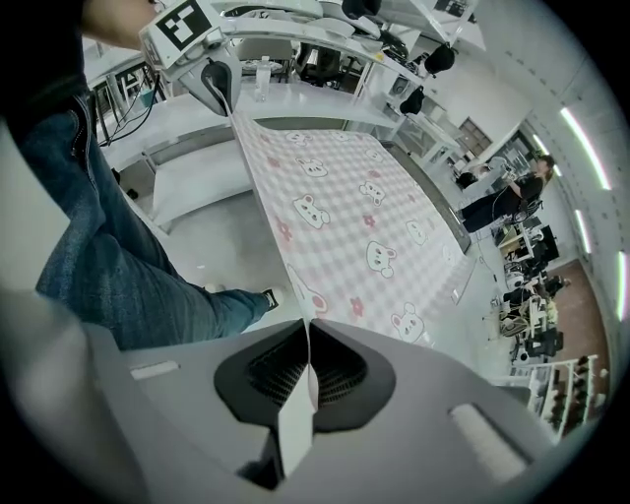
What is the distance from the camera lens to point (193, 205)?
2.466 ft

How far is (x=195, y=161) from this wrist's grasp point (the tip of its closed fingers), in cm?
134.5

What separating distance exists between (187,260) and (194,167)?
66.3cm

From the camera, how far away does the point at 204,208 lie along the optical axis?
3.080 feet

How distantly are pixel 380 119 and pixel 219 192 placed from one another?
1.268 m

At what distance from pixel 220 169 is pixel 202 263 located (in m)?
0.643

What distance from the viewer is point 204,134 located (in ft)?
2.818

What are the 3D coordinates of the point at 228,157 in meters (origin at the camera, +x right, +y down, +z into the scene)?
(-0.625, -0.676, 0.918)

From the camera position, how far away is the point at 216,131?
89.7 cm

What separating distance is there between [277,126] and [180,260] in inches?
52.58

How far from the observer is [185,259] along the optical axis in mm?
795

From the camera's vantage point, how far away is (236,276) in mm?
844

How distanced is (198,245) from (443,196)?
4.594ft

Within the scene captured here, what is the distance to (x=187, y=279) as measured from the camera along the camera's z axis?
76.2cm

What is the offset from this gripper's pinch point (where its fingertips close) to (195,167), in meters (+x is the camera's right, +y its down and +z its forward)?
(-0.841, -0.631, 0.723)

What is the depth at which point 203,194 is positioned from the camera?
30.46 inches

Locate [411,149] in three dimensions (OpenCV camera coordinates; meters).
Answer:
(1.144, -1.145, 1.348)

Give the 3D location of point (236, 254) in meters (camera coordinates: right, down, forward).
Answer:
(-0.486, 0.042, 0.888)

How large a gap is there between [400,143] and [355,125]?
604 mm

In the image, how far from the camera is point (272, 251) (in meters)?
0.947
